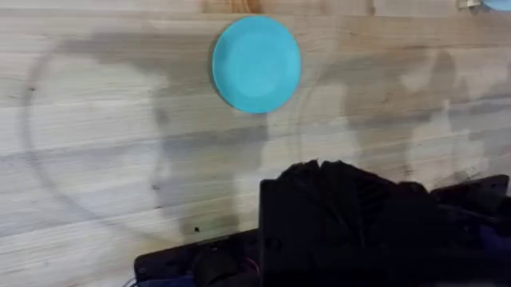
Seen from the camera, the turquoise plate lies at a depth of 356 millimetres.
The width across the turquoise plate works out to 115 millimetres.
